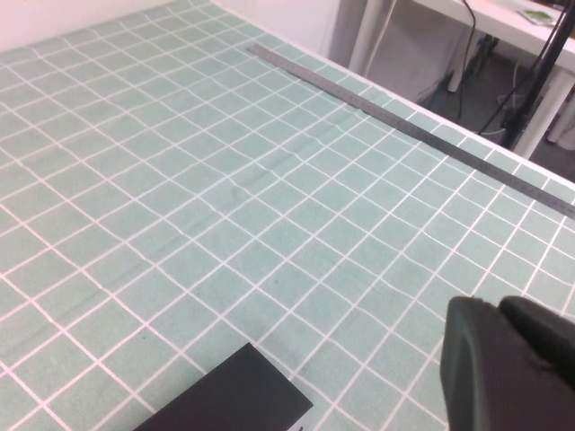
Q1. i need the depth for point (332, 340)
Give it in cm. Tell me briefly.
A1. The depth is 45.1 cm.

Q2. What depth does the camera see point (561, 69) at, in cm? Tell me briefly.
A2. Depth: 106.3 cm.

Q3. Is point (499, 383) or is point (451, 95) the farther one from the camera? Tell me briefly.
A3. Point (451, 95) sits farther back.

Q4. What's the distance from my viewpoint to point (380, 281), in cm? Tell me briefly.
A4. The depth is 51.6 cm.

